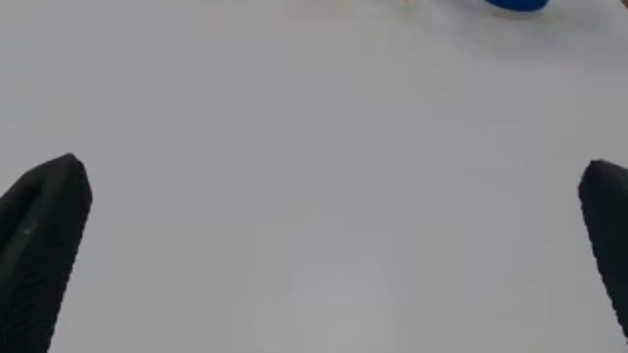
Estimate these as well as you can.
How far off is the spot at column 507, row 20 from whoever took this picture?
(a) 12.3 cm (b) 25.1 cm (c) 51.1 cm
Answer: (c)
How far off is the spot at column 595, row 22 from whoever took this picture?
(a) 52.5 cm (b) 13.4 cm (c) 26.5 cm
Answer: (a)
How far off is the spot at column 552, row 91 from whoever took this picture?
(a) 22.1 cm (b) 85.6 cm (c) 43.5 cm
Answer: (c)
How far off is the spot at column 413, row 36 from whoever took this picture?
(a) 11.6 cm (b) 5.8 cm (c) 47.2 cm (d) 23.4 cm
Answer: (c)
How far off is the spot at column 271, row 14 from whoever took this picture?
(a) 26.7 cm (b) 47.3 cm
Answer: (b)
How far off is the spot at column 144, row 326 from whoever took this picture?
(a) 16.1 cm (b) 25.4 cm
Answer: (b)
